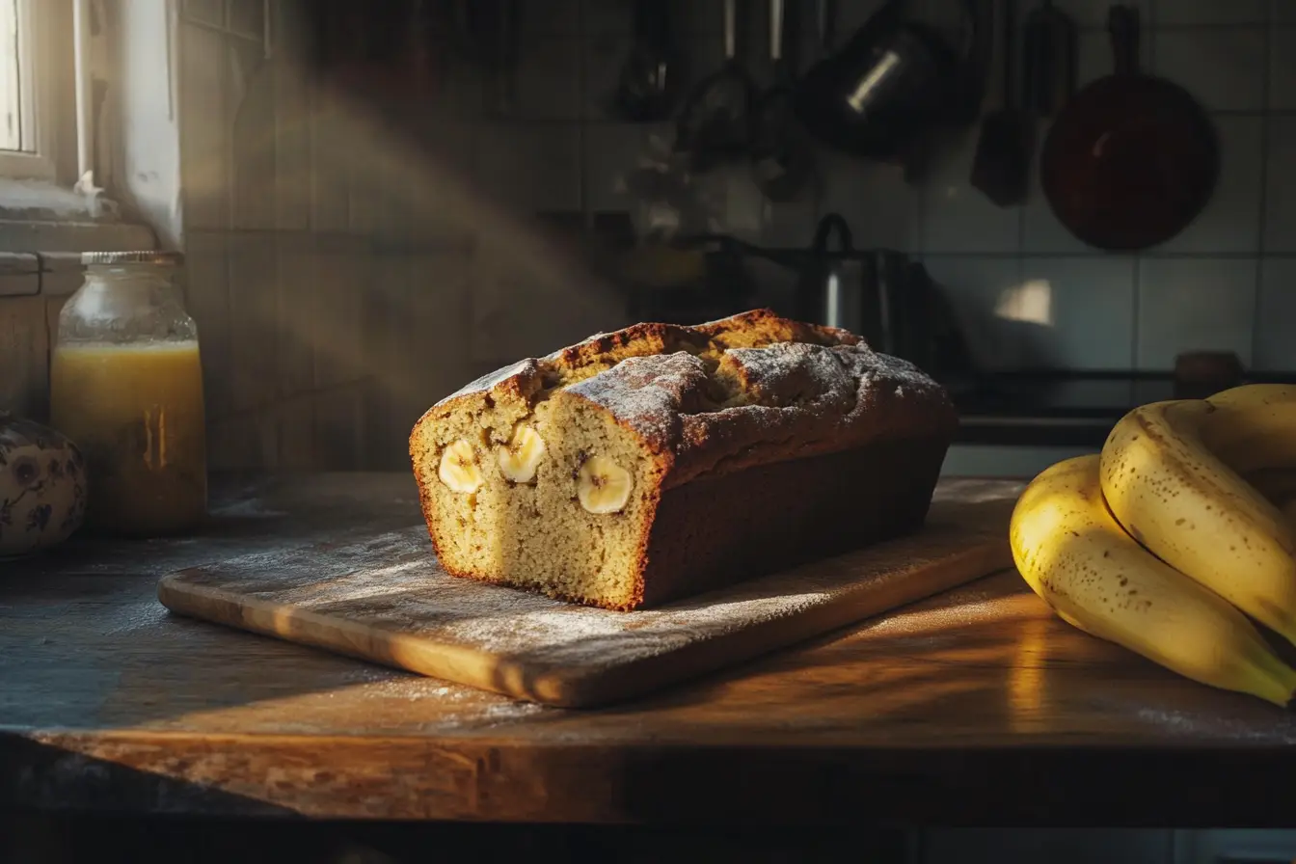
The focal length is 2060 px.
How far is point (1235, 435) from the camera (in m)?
0.868
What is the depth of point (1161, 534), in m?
0.795
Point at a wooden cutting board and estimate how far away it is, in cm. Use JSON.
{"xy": [567, 636], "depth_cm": 78.6}
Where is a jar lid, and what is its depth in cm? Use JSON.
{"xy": [134, 257], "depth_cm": 96.1}
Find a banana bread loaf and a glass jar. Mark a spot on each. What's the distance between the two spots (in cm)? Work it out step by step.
Banana bread loaf: pixel (678, 457), depth ≈ 83.7 cm
Glass jar: pixel (132, 394), depth ≈ 97.3 cm
Offset in the image plane ≈ 25.7 cm
Depth offset = 97.3 - 83.7 = 13.6 cm
Distance = sqrt(offset in the image plane^2 + depth offset^2) = sqrt(25.7^2 + 13.6^2) = 29.1 cm
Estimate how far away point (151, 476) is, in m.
0.982
